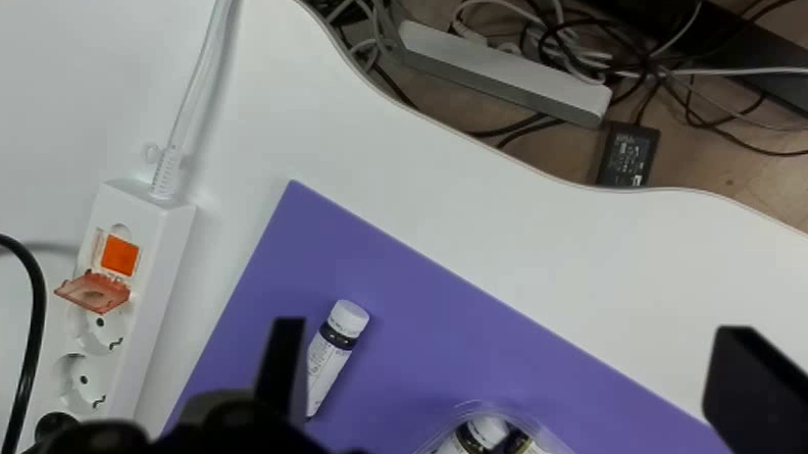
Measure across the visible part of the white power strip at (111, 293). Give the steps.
True span ≈ 15.6 cm
Edge pixels: (74, 415), (145, 183)
Apparent span = √((145 − 74)² + (415 − 183)²) = 243 px
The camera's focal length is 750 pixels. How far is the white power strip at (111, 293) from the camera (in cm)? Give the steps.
Depth = focal length × true span / apparent span = 750 × 15.6 / 243 = 48.1 cm
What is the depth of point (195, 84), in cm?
44.1
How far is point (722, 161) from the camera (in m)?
1.079
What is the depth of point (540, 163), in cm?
112.3
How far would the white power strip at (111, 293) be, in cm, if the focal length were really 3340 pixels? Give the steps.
Depth = focal length × true span / apparent span = 3340 × 15.6 / 243 = 214.4 cm
